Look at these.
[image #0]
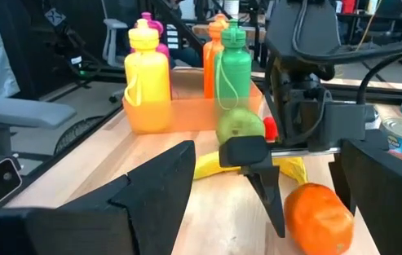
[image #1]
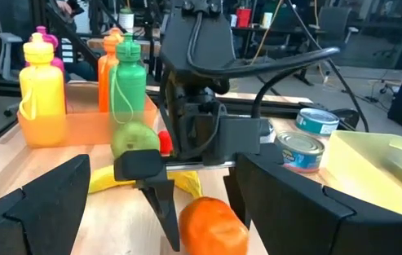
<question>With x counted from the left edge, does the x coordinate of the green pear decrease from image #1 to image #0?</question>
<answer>No.</answer>
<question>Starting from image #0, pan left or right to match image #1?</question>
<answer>Right.</answer>
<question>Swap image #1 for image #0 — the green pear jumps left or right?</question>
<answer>Right.</answer>
